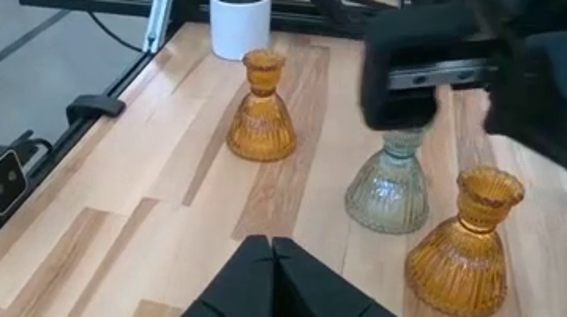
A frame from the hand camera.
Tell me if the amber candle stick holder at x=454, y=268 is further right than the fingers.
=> Yes.
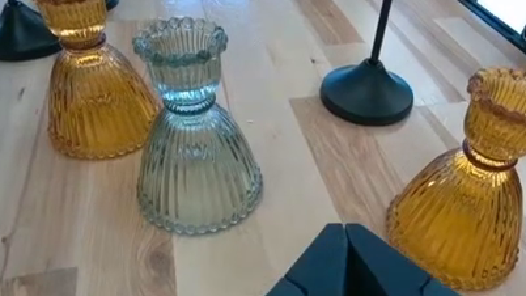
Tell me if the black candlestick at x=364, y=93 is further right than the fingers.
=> Yes.
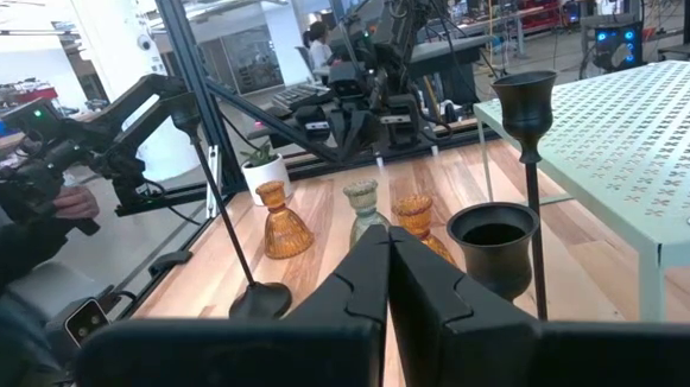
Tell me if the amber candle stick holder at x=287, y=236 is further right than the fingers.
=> No.
